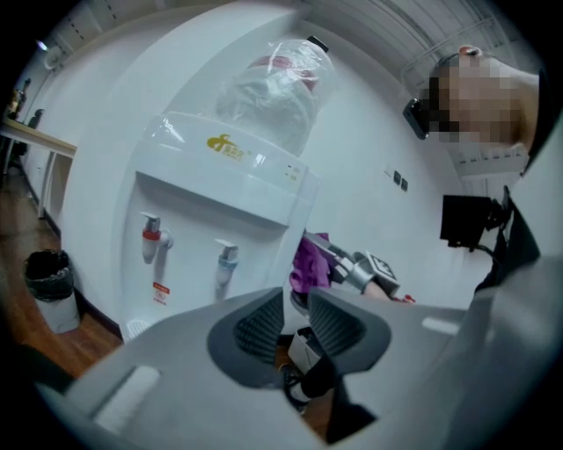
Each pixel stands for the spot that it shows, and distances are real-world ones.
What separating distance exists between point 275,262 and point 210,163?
0.557 ft

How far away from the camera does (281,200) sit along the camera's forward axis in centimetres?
18.5

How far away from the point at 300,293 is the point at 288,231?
0.298 feet

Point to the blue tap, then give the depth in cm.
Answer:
(225, 260), 15.4 cm

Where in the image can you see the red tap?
[152, 236]

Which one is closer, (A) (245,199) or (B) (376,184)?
(A) (245,199)

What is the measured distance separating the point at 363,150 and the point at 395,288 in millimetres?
893

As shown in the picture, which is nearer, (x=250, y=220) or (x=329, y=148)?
(x=250, y=220)

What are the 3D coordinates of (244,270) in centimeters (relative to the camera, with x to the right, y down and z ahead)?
(-6.6, 7.6, 20.3)

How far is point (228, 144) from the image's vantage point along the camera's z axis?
155 millimetres

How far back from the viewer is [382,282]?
6.25 inches

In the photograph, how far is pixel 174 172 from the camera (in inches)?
5.40

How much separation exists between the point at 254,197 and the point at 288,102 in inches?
8.78

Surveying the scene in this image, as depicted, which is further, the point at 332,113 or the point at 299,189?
the point at 332,113

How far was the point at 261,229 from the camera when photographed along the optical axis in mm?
203

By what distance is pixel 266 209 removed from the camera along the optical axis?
17.9 centimetres

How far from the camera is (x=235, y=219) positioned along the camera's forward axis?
195mm

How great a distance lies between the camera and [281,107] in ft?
0.711

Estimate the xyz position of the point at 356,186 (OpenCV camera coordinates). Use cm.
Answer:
(42.5, -22.1, 72.8)
